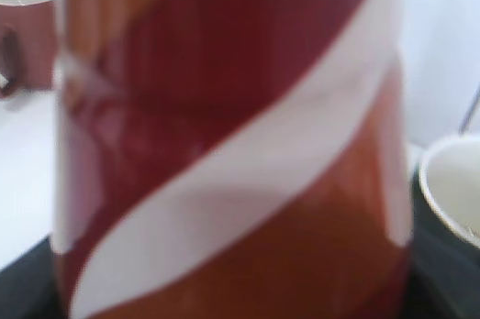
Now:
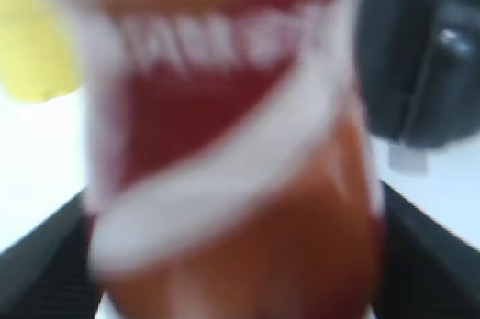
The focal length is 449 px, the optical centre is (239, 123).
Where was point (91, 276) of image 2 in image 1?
on the gripper
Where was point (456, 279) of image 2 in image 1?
on the gripper
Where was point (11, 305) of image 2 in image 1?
on the gripper
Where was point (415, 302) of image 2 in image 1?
on the gripper
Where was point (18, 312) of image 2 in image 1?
on the gripper
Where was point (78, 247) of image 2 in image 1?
on the gripper
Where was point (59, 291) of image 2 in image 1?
on the gripper
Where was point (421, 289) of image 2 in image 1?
on the gripper
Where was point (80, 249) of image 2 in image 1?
on the gripper
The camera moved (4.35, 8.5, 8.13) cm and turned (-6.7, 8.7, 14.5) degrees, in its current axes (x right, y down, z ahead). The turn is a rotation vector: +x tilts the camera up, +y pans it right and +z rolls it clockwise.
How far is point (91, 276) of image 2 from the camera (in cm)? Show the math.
Same point in image 1: it moves with the camera, so can't triangulate
Depth ≈ 8.8 cm
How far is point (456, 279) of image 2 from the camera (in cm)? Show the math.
Same point in image 1: it moves with the camera, so can't triangulate
Depth ≈ 7.5 cm
